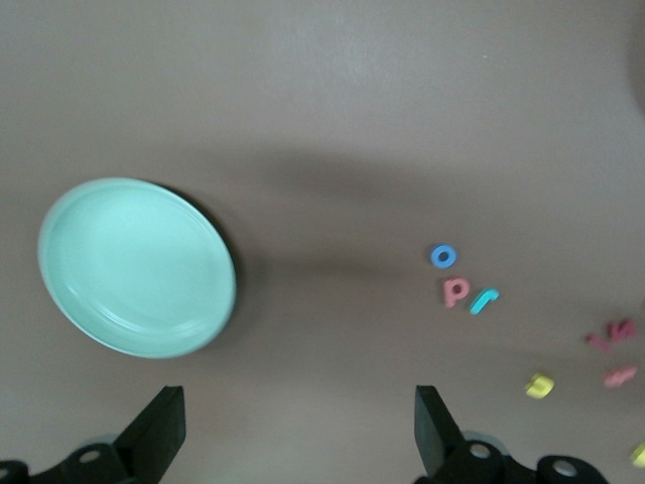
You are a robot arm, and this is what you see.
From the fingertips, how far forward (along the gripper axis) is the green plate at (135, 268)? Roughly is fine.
About 10 in

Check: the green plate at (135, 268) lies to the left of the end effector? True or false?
True

